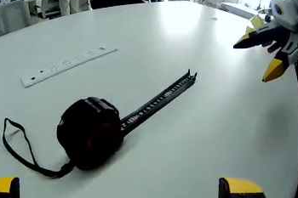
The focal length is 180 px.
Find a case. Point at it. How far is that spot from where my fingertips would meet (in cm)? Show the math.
Where the fingertips would meet: at (132, 181), depth ≈ 11.6 cm
Case: at (89, 133), depth ≈ 20.2 cm
Forward = object depth − fingertip depth = 20.2 − 11.6 = 8.6 cm
Right of the fingertips ≈ -4.7 cm
Down from the fingertips ≈ -1.7 cm
Straight-line distance = √(forward² + right² + down²) = √(8.6² + (-4.7)² + (-1.7)²) = 9.9 cm
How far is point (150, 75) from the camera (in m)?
0.428
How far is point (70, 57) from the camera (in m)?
0.497
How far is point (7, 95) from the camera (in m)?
0.352
